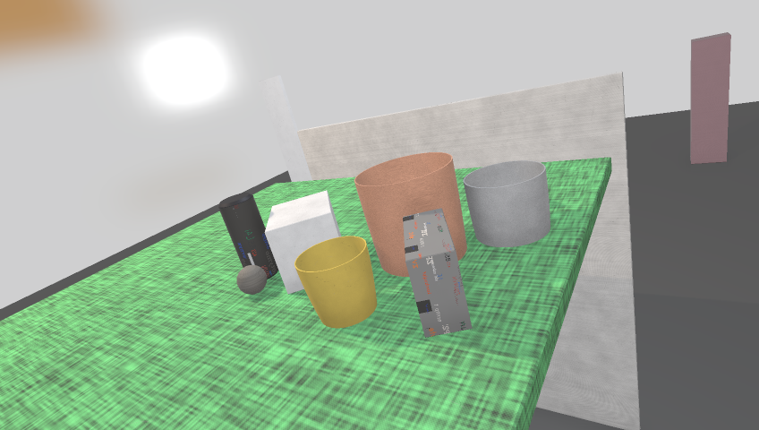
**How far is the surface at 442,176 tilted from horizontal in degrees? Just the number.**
90

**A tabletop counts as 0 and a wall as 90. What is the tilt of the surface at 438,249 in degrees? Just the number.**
2

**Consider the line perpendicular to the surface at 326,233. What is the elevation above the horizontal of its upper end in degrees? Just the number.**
0

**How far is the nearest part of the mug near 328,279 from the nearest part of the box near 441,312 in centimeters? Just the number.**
4.6

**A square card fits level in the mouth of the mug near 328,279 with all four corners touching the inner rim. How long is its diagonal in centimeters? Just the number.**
8.4

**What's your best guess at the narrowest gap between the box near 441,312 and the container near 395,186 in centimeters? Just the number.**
0.6

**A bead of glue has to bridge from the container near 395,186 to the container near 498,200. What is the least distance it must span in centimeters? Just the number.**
1.1

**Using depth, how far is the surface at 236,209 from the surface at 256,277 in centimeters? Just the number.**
10.3

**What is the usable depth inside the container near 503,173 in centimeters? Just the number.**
8.2

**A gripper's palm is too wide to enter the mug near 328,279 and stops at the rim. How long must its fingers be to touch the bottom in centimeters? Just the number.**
7.7

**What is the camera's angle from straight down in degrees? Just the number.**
71

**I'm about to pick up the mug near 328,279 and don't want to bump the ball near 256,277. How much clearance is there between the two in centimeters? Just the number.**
12.1

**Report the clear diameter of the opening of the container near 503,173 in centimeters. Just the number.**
10.5

